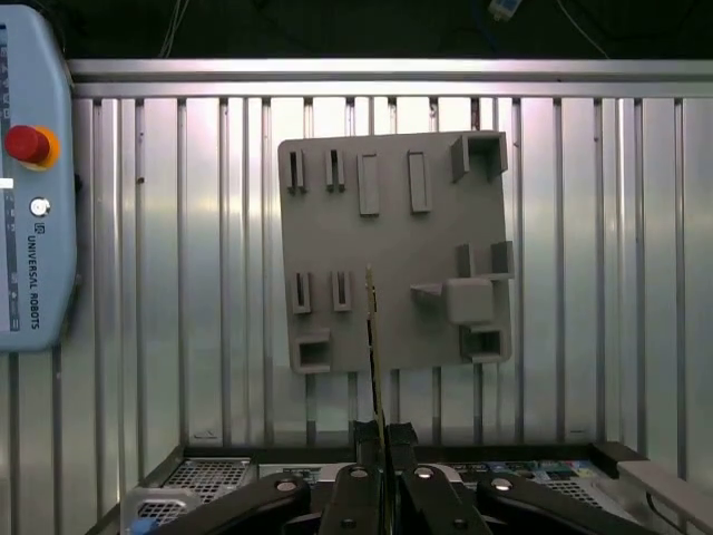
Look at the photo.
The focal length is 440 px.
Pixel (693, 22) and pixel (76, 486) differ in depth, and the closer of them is pixel (76, 486).
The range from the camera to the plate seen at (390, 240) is 408mm.
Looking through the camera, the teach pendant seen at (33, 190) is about 371mm away.
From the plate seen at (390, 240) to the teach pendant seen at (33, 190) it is 311mm.
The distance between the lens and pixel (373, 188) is 400mm.
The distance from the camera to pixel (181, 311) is 414mm.
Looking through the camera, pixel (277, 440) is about 414mm away.
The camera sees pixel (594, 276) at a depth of 420mm.
